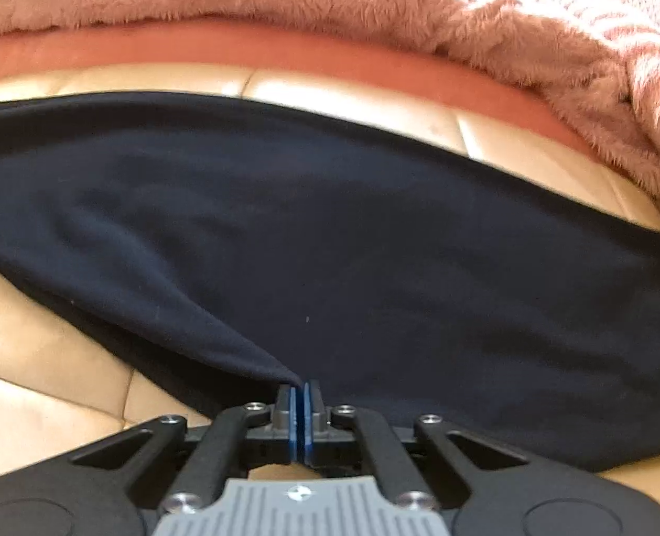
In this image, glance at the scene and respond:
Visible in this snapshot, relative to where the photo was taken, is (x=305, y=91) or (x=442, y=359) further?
(x=305, y=91)

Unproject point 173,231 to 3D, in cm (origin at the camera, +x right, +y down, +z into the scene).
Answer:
(-8.2, -2.0, 19.5)

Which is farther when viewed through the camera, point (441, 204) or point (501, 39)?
point (501, 39)

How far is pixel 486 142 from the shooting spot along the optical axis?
12.85 inches

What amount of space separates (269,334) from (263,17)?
1.199ft

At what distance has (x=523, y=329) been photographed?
199mm

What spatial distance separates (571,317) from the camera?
212 mm

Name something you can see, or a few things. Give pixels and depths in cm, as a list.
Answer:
- black pants [332,258]: 20.8 cm

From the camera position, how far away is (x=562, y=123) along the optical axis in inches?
15.30

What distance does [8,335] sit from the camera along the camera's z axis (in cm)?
15.6

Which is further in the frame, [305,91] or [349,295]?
[305,91]

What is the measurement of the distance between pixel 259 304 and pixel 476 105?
12.63 inches

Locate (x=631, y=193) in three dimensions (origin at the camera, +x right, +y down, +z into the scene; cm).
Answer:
(35.0, -9.3, 35.0)

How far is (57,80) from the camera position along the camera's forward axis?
0.314m

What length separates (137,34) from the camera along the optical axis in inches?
13.86

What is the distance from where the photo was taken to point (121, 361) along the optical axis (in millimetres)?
163

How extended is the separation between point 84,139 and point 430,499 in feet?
0.954

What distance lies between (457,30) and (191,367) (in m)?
0.424
